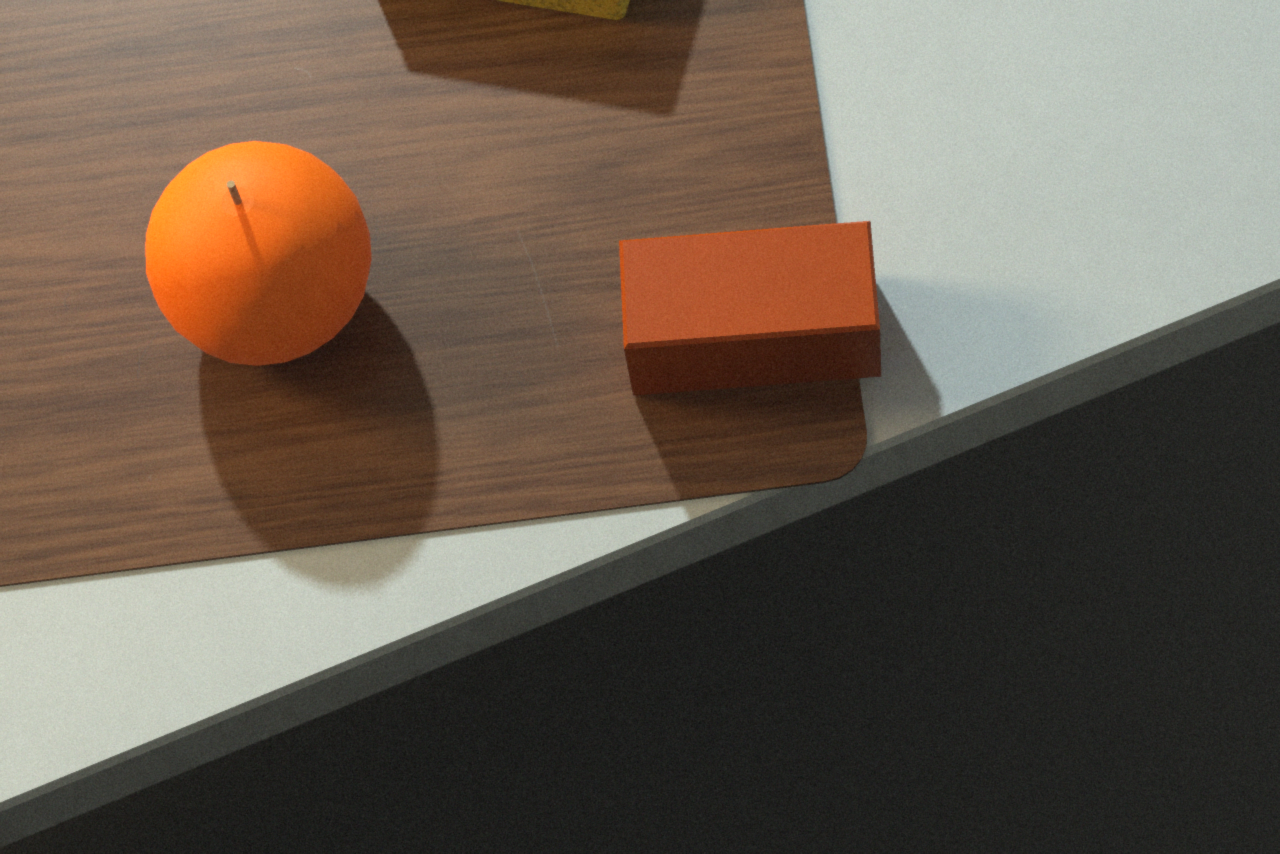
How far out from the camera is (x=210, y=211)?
0.901 metres

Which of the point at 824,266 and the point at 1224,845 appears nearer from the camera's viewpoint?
the point at 824,266

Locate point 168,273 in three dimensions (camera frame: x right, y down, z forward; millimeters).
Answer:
(-141, -46, 906)

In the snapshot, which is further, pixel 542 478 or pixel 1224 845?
pixel 1224 845

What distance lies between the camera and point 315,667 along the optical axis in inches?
35.55

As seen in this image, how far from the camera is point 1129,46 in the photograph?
97.4cm

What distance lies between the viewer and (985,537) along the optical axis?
1.764 m

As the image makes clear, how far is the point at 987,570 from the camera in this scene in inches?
69.11

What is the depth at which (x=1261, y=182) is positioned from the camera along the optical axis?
0.948m

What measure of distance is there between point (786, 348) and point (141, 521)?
0.669 feet

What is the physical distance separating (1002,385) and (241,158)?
0.240 meters

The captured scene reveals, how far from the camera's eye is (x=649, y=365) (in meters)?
0.913

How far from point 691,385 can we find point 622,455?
0.030 metres

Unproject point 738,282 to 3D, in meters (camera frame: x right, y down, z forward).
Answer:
(0.029, -0.043, 0.908)

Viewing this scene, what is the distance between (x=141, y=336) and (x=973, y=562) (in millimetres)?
882

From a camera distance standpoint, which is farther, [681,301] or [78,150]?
[78,150]

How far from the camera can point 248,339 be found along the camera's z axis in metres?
0.908

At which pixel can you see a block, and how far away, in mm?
(750, 308), 904 mm
